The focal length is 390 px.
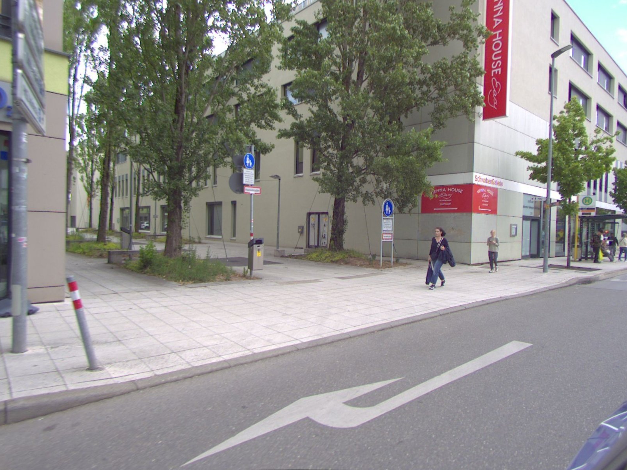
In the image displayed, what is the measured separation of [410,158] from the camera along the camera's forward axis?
13.6 m

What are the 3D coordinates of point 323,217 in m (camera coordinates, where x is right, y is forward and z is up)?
(0.58, 23.68, 1.02)

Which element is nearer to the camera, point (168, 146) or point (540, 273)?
point (168, 146)

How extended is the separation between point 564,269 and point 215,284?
531 inches

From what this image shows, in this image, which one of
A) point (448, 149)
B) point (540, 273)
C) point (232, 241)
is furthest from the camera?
point (232, 241)

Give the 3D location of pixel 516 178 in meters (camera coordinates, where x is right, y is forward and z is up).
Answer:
(9.98, 19.51, 2.67)

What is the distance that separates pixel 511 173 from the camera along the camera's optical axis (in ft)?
62.6

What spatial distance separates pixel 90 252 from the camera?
17156 millimetres

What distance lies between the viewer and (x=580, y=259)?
20.2 meters

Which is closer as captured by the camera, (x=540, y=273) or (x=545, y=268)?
(x=540, y=273)

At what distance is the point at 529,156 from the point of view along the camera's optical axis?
59.4ft

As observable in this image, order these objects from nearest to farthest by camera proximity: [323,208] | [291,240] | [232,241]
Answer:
[323,208] < [291,240] < [232,241]

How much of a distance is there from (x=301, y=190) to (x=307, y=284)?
1511 centimetres

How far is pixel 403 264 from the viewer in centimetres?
1528

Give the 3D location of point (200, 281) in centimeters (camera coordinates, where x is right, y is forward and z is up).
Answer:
(-288, 979, -113)

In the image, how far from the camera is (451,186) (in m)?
17.5

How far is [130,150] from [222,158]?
2.87 m

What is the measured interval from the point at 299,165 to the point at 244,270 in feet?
50.9

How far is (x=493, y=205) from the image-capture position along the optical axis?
1794 centimetres

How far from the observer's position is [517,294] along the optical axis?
32.1 ft

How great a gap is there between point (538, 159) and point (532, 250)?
5714mm

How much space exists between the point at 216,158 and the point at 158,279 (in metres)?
3.70

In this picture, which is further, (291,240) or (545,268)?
(291,240)
